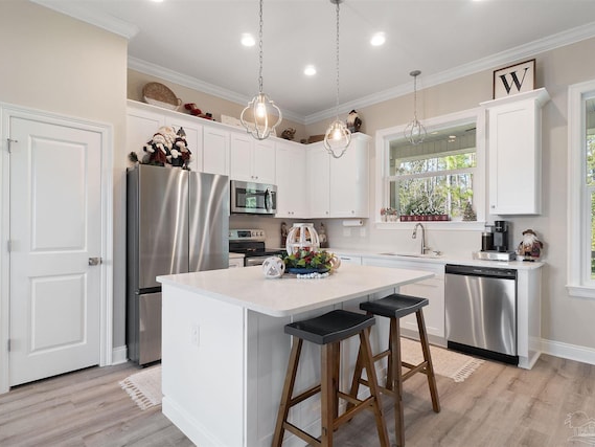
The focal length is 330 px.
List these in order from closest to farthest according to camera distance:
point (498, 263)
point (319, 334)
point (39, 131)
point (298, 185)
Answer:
point (319, 334) < point (39, 131) < point (498, 263) < point (298, 185)

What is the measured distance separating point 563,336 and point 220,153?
4004mm

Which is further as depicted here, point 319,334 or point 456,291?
point 456,291

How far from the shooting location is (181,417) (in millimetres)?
1979

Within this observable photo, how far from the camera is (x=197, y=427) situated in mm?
1868

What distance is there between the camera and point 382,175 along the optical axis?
4.56 metres

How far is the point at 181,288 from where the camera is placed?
1909 millimetres

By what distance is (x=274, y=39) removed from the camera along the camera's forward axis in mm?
3173

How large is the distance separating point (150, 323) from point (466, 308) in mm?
2914

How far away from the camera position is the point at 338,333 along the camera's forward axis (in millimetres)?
1555

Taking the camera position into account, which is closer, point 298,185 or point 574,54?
point 574,54

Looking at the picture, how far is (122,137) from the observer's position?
9.83 ft

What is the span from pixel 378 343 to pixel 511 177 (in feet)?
7.10

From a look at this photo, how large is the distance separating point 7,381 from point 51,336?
373mm

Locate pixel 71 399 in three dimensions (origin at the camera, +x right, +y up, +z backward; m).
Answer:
(-1.59, -1.23, -2.30)

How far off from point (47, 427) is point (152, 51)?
330 cm

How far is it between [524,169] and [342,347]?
252 centimetres

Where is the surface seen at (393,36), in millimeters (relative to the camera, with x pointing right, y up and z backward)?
(893, 1742, -3127)

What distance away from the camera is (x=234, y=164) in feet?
13.7

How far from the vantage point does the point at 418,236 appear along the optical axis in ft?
13.6

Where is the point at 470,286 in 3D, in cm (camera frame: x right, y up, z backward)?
(162, -59, -319)

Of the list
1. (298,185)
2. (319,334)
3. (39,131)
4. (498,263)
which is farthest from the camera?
(298,185)

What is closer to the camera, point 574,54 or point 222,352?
point 222,352
